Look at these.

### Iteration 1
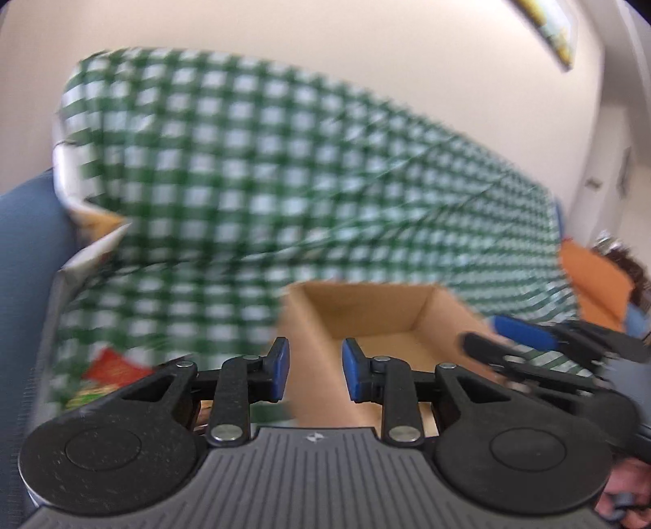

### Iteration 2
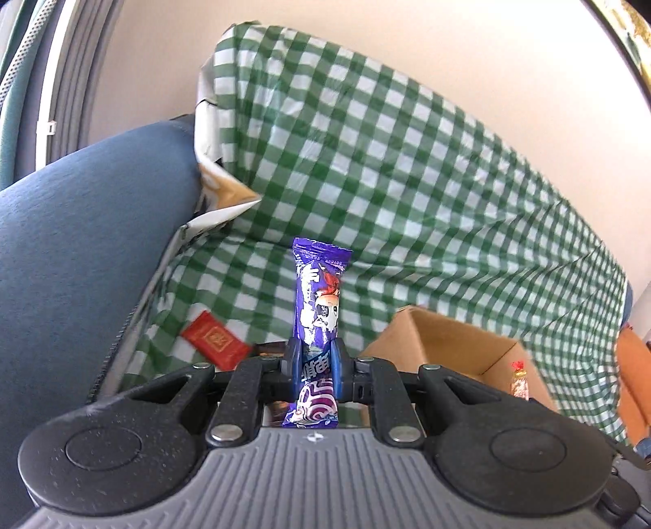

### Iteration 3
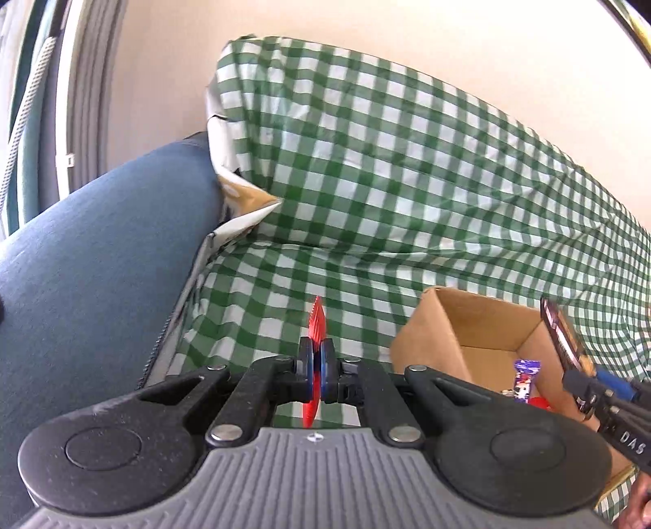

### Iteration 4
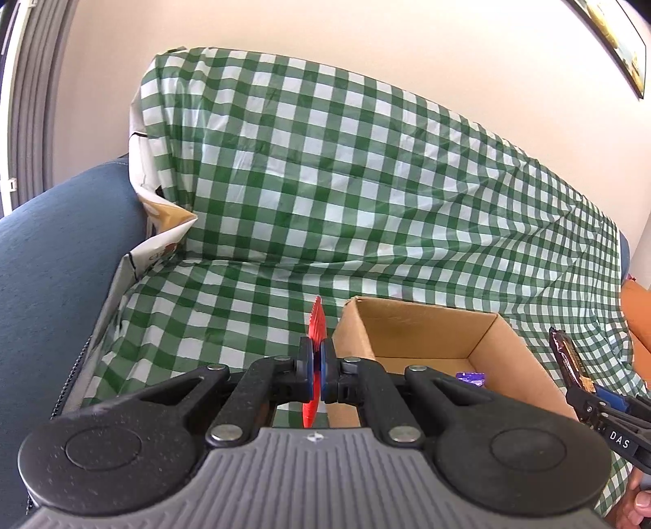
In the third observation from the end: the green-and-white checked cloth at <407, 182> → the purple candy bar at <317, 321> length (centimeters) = 47.9
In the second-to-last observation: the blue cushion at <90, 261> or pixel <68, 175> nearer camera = blue cushion at <90, 261>
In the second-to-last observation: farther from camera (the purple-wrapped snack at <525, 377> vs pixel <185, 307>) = pixel <185, 307>
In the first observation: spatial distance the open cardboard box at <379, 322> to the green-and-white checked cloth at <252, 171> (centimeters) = 34.3
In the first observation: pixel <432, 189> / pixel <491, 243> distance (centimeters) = 34.4
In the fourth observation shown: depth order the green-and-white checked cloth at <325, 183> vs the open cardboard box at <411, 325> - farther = green-and-white checked cloth
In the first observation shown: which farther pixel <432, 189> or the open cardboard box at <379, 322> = pixel <432, 189>
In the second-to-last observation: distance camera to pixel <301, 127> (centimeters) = 48.1
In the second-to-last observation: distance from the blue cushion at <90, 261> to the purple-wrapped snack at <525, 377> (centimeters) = 49.1
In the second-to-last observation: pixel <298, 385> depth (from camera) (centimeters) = 10.0
